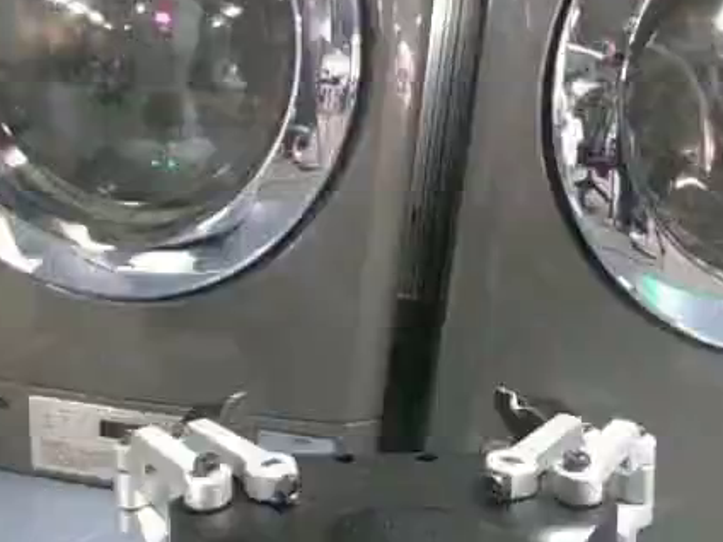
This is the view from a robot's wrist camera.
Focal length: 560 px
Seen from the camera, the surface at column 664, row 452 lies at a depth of 72.6 cm.
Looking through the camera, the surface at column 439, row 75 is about 64.5 cm away.
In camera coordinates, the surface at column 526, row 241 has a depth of 66.1 cm.
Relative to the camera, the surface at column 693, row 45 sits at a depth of 62.2 cm.
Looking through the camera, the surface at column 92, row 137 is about 65.1 cm away.
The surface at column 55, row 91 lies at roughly 64.5 cm from the camera.
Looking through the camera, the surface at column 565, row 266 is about 66.8 cm away.
